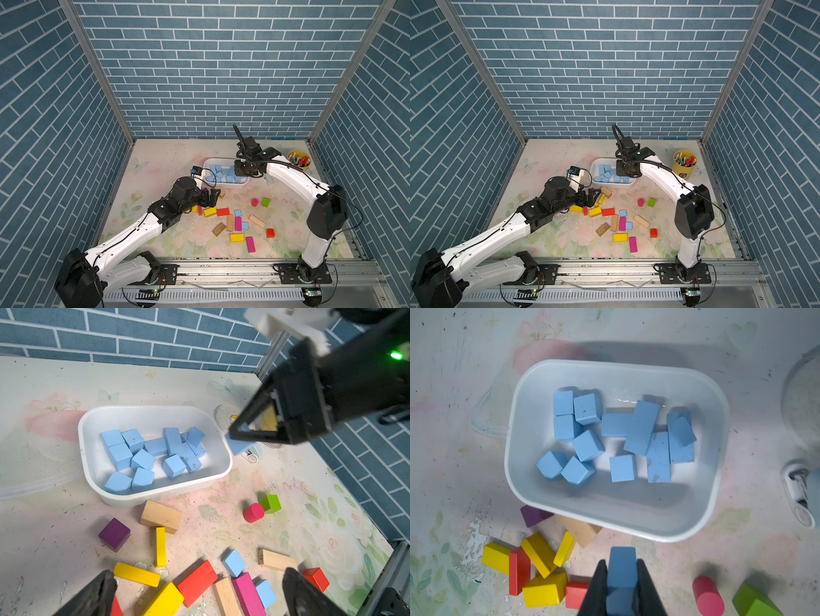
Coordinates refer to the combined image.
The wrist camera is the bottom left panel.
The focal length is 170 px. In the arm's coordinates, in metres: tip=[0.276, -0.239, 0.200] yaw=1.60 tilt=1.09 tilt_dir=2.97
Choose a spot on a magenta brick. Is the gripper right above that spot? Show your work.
Magenta brick: pixel (247, 596)
Going straight down, the gripper lands at: (153, 585)
Error right in the picture ≈ 0.148 m
Error up in the picture ≈ -0.012 m
Picture right, in the arm's axes = (cos(yaw), sin(yaw)) = (cos(1.60), sin(1.60)) = (-0.029, 1.000)
Picture up, in the arm's axes = (-sin(yaw), cos(yaw)) = (-1.000, -0.029)
Move = error right × picture right + error up × picture up = 0.148 × (-0.029, 1.000) + (-0.012) × (-1.000, -0.029) = (0.008, 0.148) m
New position = tip + move = (0.276, -0.239) + (0.008, 0.148) = (0.284, -0.091) m
Distance to move = √(0.008² + 0.148²) = 0.148 m
Lined up (within 0.02 m)? 0.148 ≥ 0.02, so no
